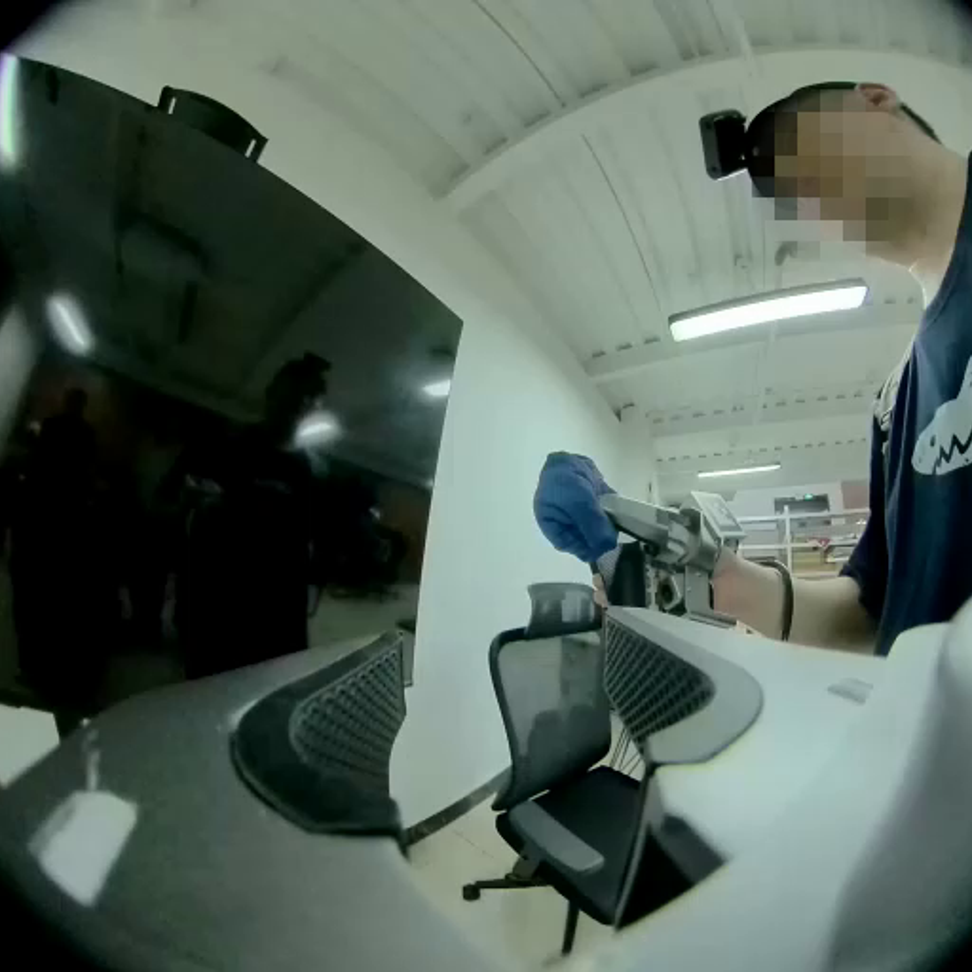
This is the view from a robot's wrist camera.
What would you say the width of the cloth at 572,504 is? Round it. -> approx. 7 centimetres
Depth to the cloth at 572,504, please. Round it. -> approx. 27 centimetres
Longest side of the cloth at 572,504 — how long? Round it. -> approx. 11 centimetres
